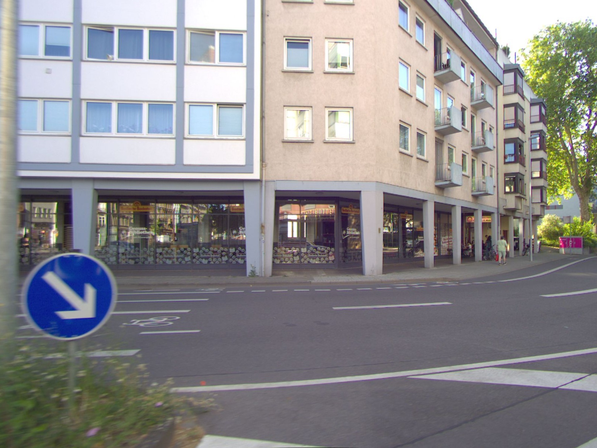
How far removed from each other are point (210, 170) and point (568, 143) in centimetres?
5218

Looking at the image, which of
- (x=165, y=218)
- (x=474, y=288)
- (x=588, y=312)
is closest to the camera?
(x=588, y=312)

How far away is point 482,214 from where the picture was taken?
28.8m

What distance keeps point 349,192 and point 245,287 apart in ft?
31.6

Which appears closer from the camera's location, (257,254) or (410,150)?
(257,254)

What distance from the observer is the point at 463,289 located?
373 inches

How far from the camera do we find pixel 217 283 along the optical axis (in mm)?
11625

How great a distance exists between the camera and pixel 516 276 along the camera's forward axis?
12883mm

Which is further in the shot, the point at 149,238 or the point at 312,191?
the point at 149,238

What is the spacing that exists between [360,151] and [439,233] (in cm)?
1465

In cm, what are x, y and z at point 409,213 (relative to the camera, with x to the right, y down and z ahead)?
(721, -66, 2353)

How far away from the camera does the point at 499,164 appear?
28085mm

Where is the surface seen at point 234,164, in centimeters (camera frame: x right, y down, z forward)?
(-246, -222, 1453)

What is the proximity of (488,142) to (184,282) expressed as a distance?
2063 cm

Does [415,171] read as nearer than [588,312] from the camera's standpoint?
No

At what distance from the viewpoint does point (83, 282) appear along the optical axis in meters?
12.6

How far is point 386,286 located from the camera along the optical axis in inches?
401

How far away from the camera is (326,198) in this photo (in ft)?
67.9

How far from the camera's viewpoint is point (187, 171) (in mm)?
14517

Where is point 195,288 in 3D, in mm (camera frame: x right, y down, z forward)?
(-2917, 1757, 10627)

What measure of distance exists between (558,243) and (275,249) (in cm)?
3541

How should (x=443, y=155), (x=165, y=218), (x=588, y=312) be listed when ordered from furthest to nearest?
(x=165, y=218) → (x=443, y=155) → (x=588, y=312)

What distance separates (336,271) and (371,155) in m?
4.81
